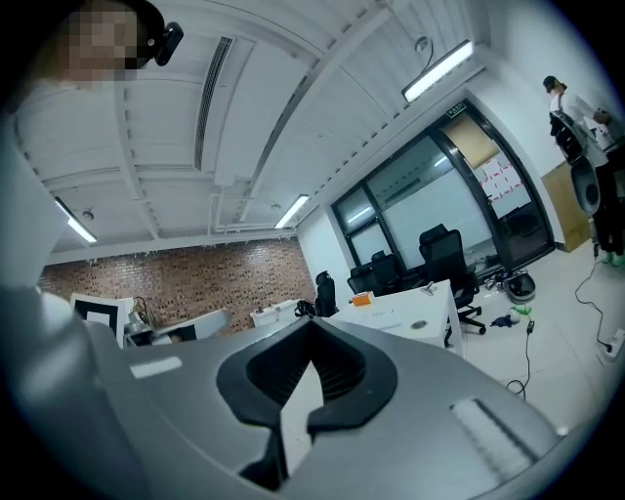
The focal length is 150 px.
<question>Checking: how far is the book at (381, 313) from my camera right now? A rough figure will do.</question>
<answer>Approximately 0.7 meters.</answer>
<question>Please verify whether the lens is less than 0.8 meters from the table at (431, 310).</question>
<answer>Yes.</answer>
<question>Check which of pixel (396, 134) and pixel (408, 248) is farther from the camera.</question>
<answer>Pixel (408, 248).</answer>
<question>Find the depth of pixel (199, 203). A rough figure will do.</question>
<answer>Approximately 2.2 meters.</answer>
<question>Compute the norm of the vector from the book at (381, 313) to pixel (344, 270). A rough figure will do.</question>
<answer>Approximately 2.4 meters.</answer>
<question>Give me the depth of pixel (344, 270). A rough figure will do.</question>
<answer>Approximately 3.1 meters.</answer>
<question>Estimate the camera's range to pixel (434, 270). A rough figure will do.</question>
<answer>Approximately 1.4 meters.</answer>
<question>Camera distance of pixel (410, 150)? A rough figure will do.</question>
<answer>Approximately 2.1 meters.</answer>
